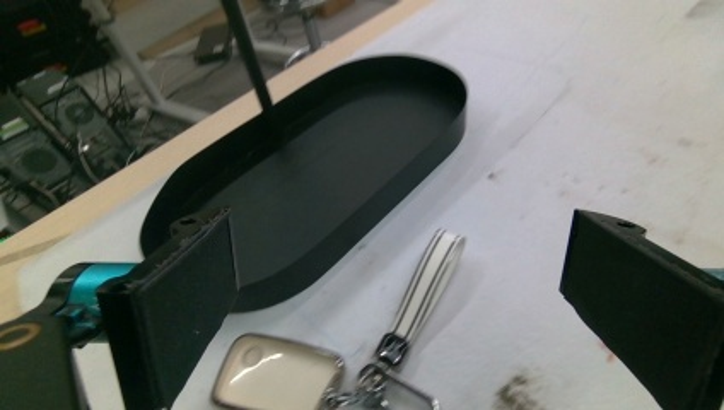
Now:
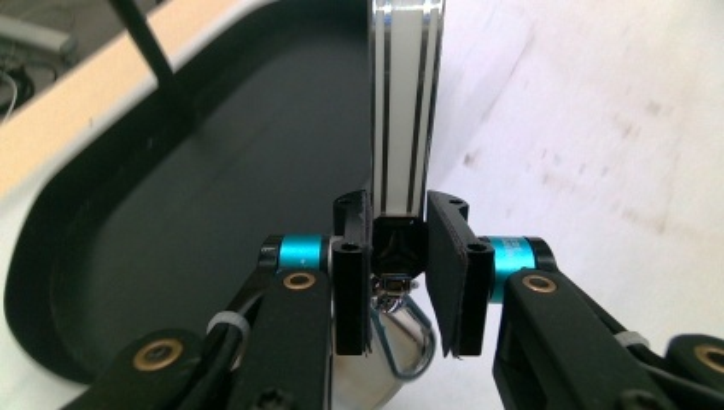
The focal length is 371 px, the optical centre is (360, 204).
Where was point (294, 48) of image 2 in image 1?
[363, 97]
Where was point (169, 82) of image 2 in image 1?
[270, 111]
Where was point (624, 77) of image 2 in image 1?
[656, 118]
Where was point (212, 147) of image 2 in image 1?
[291, 159]
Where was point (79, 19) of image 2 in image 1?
[220, 103]
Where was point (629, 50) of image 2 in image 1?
[664, 97]
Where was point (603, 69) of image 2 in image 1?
[635, 112]
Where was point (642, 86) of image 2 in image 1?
[675, 125]
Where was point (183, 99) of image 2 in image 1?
[276, 125]
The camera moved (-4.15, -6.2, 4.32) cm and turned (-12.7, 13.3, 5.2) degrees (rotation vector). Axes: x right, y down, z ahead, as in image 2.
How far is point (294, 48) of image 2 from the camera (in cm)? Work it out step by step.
In image 1: (363, 97)
Lens distortion: small
With the camera's turn undone = (363, 97) rotated by (12.7, -13.3, -5.2) degrees = (256, -1)
Shift in y = -1 - 48 = -49 px
Pixels from centre = -1 - 204 = -205 px
Depth = (focal length * move down - pixels from centre * move ahead) / shift = (371 * (-6.2) - (-205) * 4.32) / (-49) = (-2300.2 - (-885.6)) / (-49) = -1414.6 / (-49) = 28.9 cm
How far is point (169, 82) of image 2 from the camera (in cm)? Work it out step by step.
In image 1: (270, 111)
Lens distortion: small
With the camera's turn undone = (270, 111) rotated by (12.7, -13.3, -5.2) degrees = (144, 17)
Shift in y = 17 - 82 = -65 px
Pixels from centre = 17 - 204 = -187 px
Depth = (focal length * move down - pixels from centre * move ahead) / shift = (371 * (-6.2) - (-187) * 4.32) / (-65) = (-2300.2 - (-807.84)) / (-65) = -1492.36 / (-65) = 23.0 cm
